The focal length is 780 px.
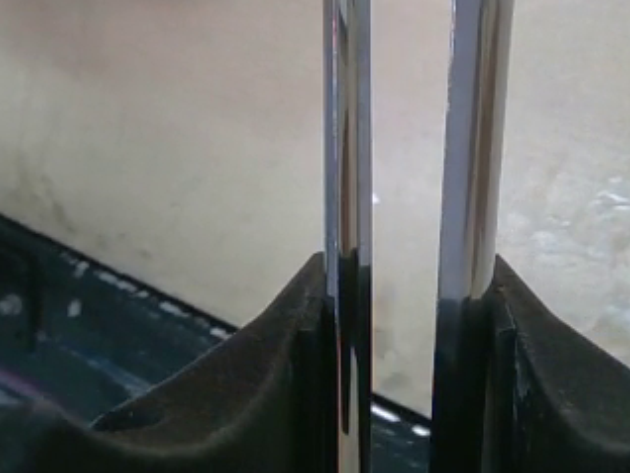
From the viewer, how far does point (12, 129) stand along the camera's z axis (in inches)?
19.68

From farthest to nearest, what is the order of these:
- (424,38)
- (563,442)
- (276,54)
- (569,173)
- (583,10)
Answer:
(276,54)
(424,38)
(569,173)
(583,10)
(563,442)

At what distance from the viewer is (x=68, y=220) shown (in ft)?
1.614

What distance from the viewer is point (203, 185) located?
412mm

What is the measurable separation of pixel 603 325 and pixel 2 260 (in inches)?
15.09

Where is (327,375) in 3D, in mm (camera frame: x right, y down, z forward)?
(2, 18, 105)

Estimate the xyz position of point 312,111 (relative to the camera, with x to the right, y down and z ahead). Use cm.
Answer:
(-0.1, -5.7, 35.6)

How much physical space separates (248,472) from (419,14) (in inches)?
10.84

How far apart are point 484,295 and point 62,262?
0.425 m

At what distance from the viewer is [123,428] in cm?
7.2

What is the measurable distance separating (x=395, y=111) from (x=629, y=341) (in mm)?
134

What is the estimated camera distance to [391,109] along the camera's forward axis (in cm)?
33.0

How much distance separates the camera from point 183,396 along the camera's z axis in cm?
8.3

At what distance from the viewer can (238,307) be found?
422mm

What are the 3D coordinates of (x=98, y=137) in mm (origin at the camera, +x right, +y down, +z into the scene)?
(-121, -56, 453)

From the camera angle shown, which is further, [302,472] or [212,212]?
[212,212]

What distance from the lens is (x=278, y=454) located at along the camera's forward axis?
71 millimetres

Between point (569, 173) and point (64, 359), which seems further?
point (64, 359)

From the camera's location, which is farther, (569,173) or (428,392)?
(428,392)

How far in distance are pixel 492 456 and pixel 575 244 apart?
0.213 meters

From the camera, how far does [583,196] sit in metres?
0.289

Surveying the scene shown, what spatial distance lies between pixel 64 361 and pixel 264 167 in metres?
0.224

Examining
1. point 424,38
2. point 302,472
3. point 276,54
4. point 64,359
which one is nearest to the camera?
point 302,472
